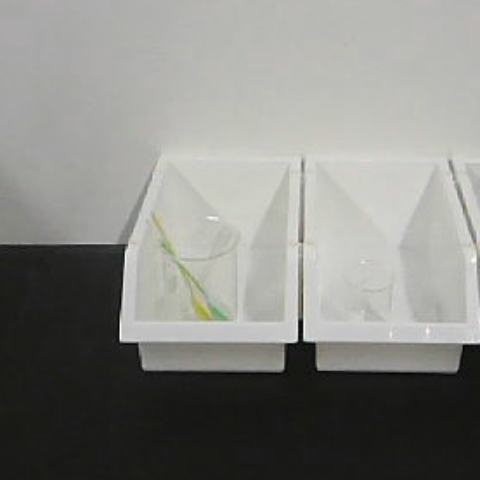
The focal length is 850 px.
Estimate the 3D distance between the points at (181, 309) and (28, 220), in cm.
22.8
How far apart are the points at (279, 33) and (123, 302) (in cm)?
31.0
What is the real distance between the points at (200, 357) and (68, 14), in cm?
36.3
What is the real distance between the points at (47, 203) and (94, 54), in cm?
18.7
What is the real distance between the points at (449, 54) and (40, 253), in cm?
50.2
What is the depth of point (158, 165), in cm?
92.1
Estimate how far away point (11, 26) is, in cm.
86.5
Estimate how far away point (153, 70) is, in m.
0.88
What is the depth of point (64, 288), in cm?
90.6
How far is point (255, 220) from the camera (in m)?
0.94
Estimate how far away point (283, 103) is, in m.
0.90
